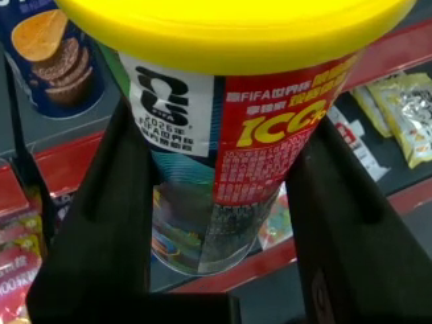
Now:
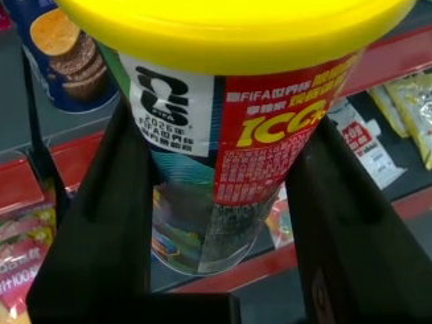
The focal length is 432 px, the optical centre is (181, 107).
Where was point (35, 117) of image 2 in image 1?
[18, 123]
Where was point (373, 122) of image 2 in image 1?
[356, 122]
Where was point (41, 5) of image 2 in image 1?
[22, 11]
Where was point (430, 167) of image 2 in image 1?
[412, 166]
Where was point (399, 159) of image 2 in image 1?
[383, 158]
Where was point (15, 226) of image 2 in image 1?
[0, 235]
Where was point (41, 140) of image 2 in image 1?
[25, 147]
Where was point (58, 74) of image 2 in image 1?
[41, 80]
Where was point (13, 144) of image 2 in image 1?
out of view
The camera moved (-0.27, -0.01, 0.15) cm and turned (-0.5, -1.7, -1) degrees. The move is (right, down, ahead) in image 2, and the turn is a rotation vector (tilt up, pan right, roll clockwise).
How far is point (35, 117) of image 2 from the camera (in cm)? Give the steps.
In image 1: (18, 123)
Lens distortion: small
Corrected for the turn = (18, 123) rotated by (0.5, 1.7, 1) degrees = (32, 116)
Disparity in x = 32 - 35 = -3 px, too small to triangulate
Depth: about 35.5 cm
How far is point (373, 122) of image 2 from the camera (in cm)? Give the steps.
In image 1: (356, 122)
Lens distortion: small
Corrected for the turn = (356, 122) rotated by (0.5, 1.7, 1) degrees = (371, 122)
Disparity in x = 371 - 373 = -2 px, too small to triangulate
Depth: about 76.8 cm
